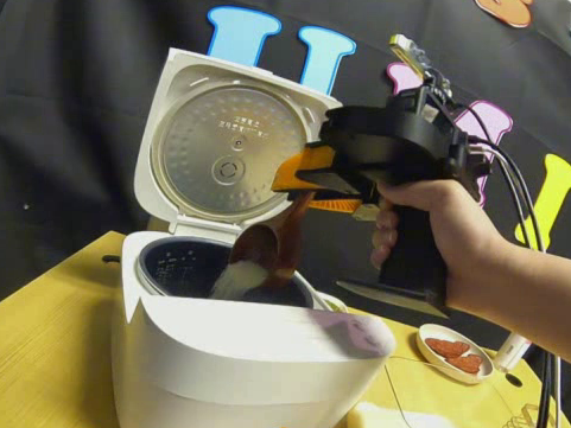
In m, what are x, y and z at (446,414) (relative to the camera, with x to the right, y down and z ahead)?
(0.292, 0.342, 0.501)

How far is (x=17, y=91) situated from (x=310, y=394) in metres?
0.90

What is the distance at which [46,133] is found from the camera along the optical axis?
2.402 feet

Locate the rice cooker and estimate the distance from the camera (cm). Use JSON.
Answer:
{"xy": [236, 365], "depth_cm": 22.4}

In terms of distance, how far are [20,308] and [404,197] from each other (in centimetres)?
48.9

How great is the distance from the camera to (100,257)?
2.142 feet

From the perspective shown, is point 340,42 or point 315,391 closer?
point 315,391

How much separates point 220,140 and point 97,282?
13.40 inches

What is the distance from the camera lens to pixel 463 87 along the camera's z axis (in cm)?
80.3

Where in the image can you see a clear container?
(438, 419)

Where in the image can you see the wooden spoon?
(262, 253)

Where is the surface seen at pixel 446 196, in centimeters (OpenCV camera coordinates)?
(11.1, -1.7, 24.2)

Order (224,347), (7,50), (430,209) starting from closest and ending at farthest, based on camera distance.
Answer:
(224,347) < (430,209) < (7,50)

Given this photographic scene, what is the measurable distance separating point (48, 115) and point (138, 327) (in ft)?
2.46

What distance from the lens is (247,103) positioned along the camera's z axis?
1.451ft

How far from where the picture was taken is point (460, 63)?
787mm

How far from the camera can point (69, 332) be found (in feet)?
1.33

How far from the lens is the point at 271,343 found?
0.24m

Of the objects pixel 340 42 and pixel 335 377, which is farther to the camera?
pixel 340 42

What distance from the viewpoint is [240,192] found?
1.637 feet
